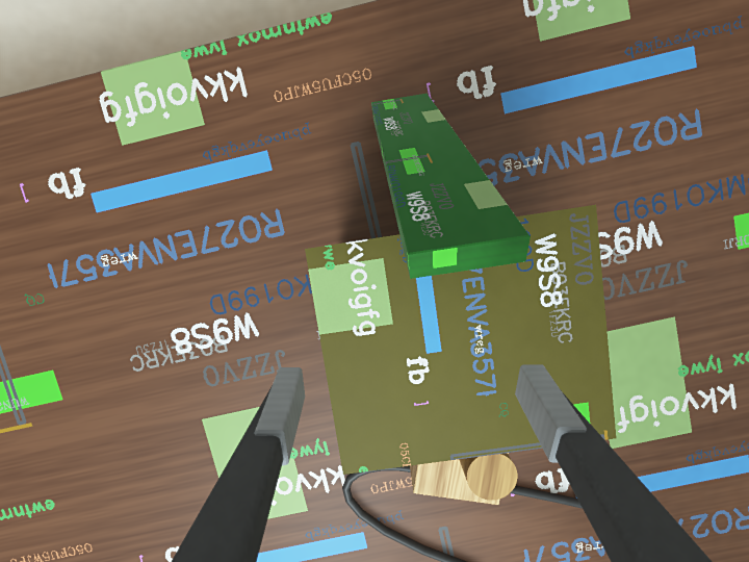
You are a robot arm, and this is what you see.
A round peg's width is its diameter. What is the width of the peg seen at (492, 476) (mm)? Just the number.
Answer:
30
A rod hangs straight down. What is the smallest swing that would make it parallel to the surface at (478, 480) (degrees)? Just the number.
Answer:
90
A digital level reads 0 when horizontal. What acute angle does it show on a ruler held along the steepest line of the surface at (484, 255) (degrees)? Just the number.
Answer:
35
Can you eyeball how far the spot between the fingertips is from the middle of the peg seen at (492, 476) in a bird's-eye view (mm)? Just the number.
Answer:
116
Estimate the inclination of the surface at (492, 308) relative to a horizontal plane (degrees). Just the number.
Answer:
0
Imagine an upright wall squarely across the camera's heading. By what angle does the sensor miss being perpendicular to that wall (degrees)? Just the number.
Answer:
6
